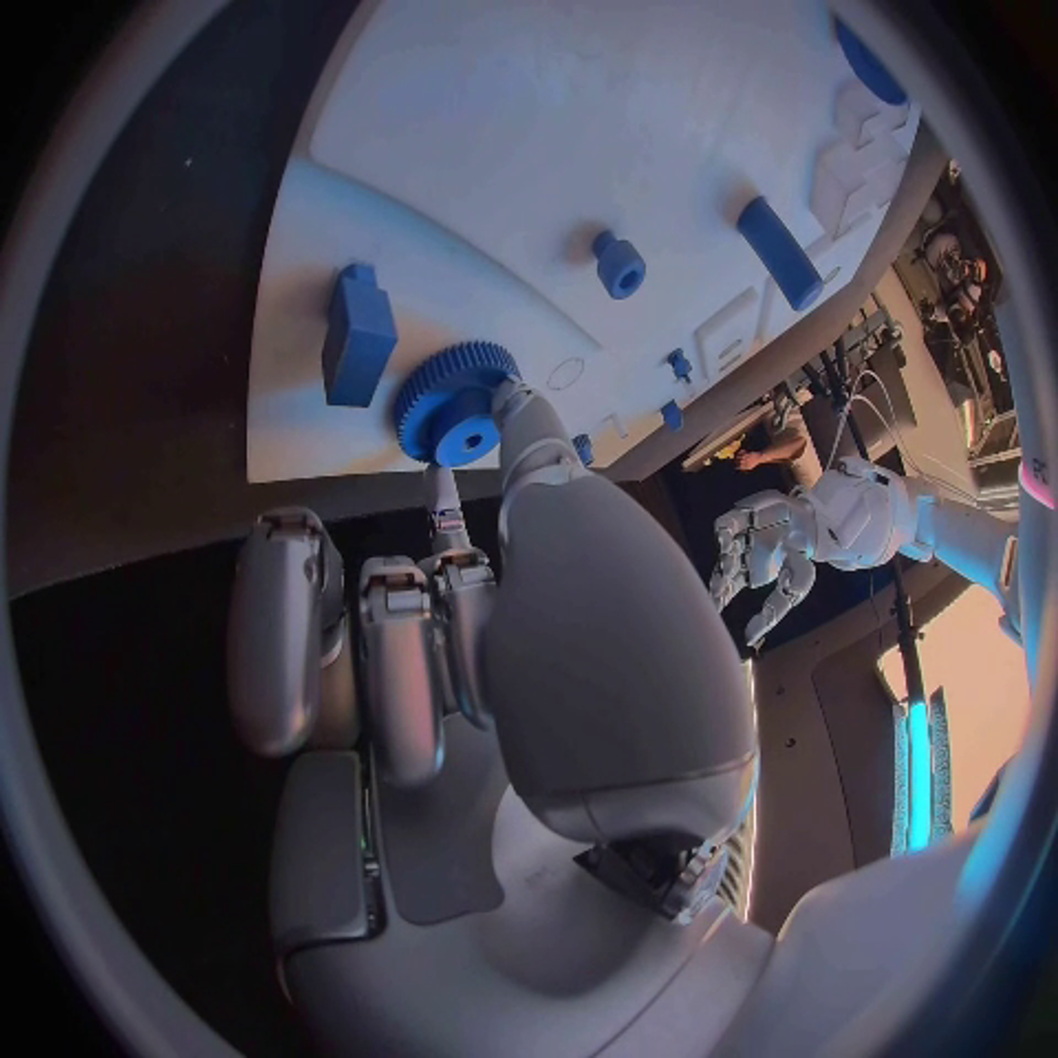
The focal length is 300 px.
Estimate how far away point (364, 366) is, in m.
0.063
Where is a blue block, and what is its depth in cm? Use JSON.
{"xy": [358, 329], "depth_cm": 5.5}
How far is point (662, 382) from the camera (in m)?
0.231
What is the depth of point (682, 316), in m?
0.152
